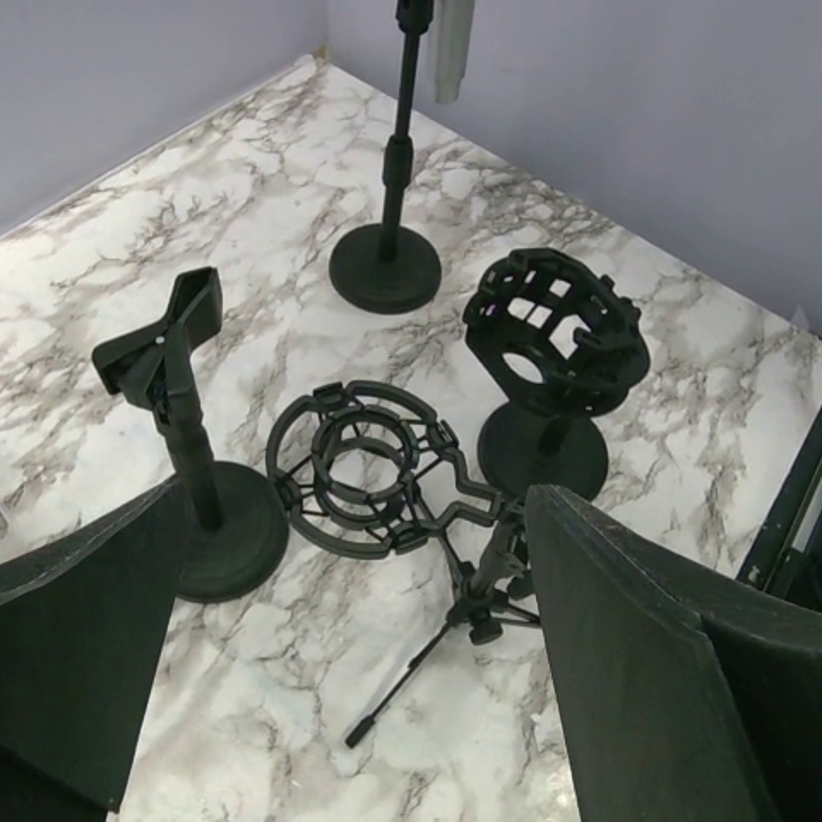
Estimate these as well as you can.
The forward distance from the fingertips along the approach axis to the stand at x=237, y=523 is 177 mm.
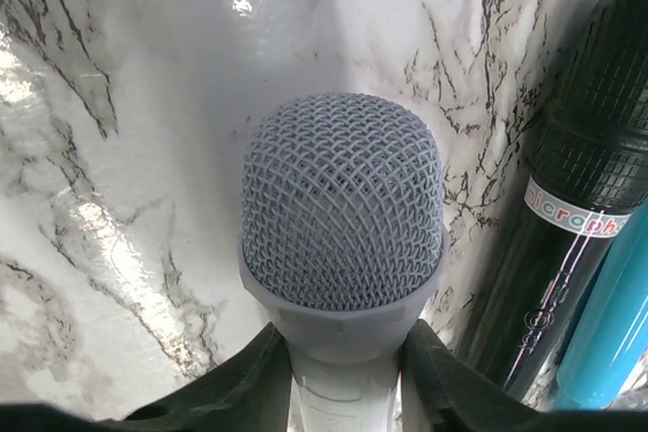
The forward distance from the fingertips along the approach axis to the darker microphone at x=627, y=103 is 38 mm.
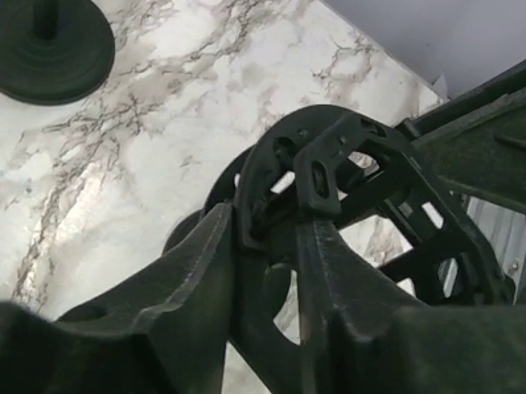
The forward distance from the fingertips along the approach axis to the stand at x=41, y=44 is 245 mm.
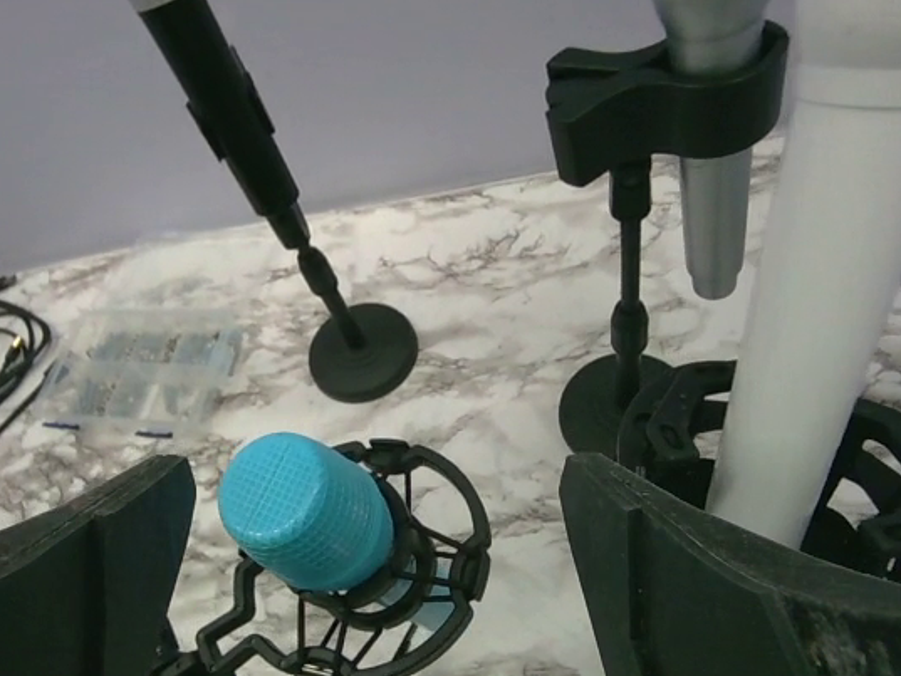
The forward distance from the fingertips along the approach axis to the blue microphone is 12 mm.
